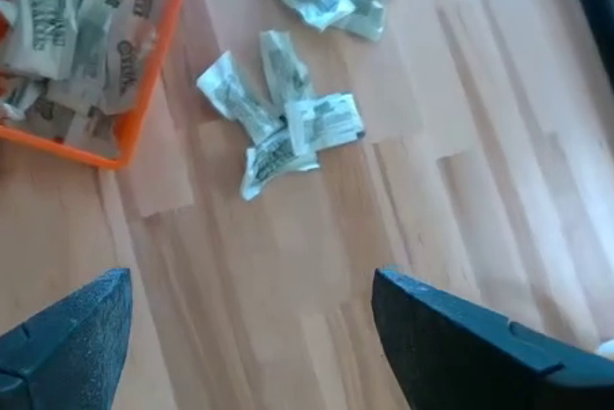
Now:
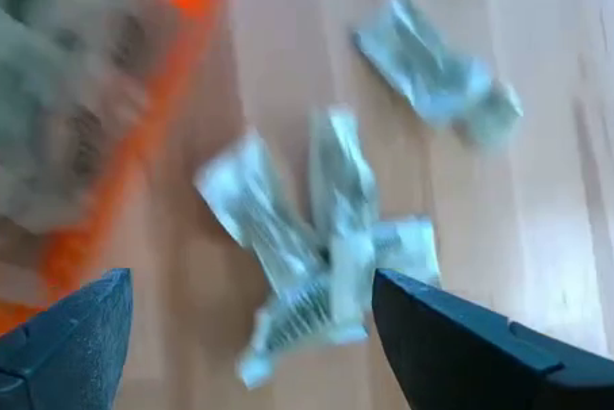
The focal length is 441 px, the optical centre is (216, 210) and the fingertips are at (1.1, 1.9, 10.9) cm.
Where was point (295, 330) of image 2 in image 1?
[272, 165]
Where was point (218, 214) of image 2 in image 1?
[213, 102]
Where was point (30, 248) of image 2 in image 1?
[108, 127]
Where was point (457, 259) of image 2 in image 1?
[374, 115]
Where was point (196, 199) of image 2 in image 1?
[198, 96]
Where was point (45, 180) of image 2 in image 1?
[111, 85]
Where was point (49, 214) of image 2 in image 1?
[116, 106]
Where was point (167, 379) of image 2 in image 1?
[197, 205]
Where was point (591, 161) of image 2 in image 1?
[455, 42]
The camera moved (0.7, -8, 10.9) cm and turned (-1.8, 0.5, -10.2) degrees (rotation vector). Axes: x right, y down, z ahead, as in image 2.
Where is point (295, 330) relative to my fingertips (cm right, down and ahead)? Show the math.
Match in image 1: (272, 165)
Lens distortion: small
Without the rotation = (272, 165) rotated by (1.8, -0.5, 10.2) degrees = (277, 161)
Disparity in y = 161 - 330 = -169 px
Pixels from centre = 161 - 210 = -49 px
Depth = (focal length · move down - pixels from centre · move ahead) / disparity = (441 · (-8) - (-49) · 10.9) / (-169) = (-3528 - (-534.1)) / (-169) = -2993.9 / (-169) = 17.7 cm
Right of the camera = (x - centre x) · depth / focal length = (295 - 216) · 17.7 / 441 = 3.2 cm
Down from the camera = (y - centre y) · depth / focal length = (330 - 210) · 17.7 / 441 = 4.8 cm
From the fingertips = (right, down, depth) - fingertips = (3.2, 4.8, 17.7) - (1.1, 1.9, 10.9) = (2.1, 2.9, 6.8) cm
Between the fingers? no
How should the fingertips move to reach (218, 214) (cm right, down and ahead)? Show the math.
Match in image 1: (213, 102)
Lens distortion: small
Without the rotation = (213, 102) rotated by (1.8, -0.5, 10.2) degrees = (230, 88)
Disparity in y = 88 - 214 = -126 px
Pixels from centre = 88 - 210 = -122 px
Depth = (focal length · move down - pixels from centre · move ahead) / disparity = (441 · (-8) - (-122) · 10.9) / (-126) = (-3528 - (-1329.8)) / (-126) = -2198.2 / (-126) = 17.4 cm
Right of the camera = (x - centre x) · depth / focal length = (218 - 216) · 17.4 / 441 = 0.1 cm
Down from the camera = (y - centre y) · depth / focal length = (214 - 210) · 17.4 / 441 = 0.2 cm
From the fingertips = (right, down, depth) - fingertips = (0.1, 0.2, 17.4) - (1.1, 1.9, 10.9) = (-1.0, -1.7, 6.5) cm
Between the fingers? no
